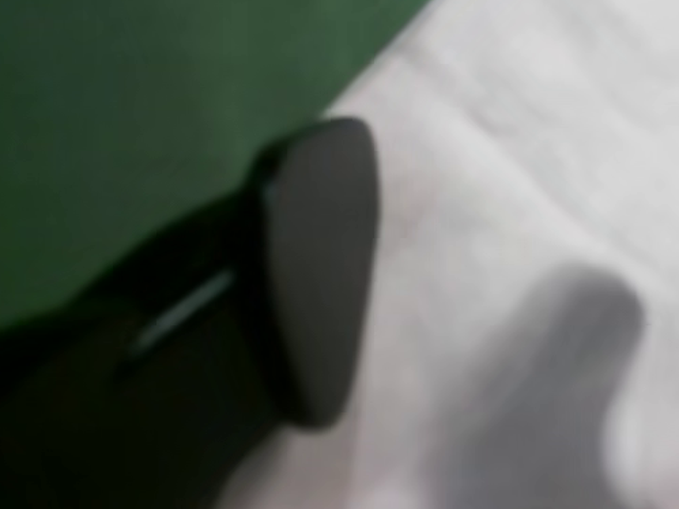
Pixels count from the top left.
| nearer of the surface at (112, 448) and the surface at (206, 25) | the surface at (112, 448) |
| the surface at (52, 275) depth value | 5.5 inches |
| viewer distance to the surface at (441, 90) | 5.7 inches |
